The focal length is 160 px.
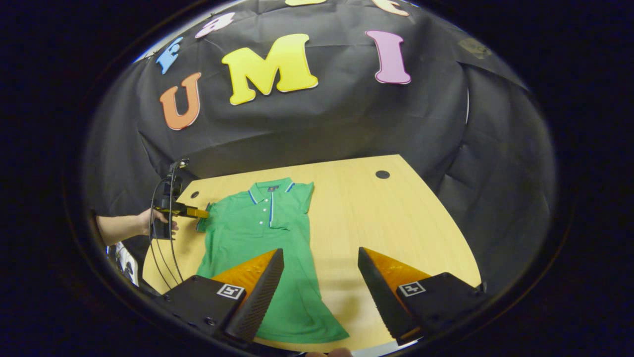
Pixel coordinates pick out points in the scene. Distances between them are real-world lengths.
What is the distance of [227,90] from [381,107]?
2.004 feet

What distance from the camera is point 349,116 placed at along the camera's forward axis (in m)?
0.543

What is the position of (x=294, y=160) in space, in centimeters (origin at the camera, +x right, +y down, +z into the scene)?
(-9.7, -10.8, 67.6)

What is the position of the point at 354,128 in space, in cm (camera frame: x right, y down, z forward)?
(14.6, -24.3, 57.7)

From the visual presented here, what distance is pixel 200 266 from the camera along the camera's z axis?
285 mm

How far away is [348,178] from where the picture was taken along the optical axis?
558 millimetres

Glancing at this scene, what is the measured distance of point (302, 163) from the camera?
68.6 cm

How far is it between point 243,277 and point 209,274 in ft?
1.089

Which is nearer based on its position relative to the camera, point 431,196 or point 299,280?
point 299,280

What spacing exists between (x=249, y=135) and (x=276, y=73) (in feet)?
0.990

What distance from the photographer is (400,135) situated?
586 millimetres

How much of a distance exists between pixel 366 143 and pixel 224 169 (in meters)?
0.678

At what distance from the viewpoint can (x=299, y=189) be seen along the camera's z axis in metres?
0.535

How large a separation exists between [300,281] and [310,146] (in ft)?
1.763

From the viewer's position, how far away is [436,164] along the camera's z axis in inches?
25.84

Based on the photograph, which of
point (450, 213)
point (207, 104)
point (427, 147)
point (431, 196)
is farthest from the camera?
point (450, 213)

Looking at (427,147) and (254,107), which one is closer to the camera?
(254,107)

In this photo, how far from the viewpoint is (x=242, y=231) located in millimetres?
395

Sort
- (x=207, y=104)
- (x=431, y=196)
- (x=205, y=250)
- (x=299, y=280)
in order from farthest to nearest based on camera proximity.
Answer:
(x=207, y=104) → (x=431, y=196) → (x=205, y=250) → (x=299, y=280)

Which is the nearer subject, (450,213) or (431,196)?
(431,196)

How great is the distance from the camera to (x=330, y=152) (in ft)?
2.138

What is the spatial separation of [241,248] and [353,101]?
0.645m

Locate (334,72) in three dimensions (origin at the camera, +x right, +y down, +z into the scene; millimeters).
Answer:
(62, -442, 433)
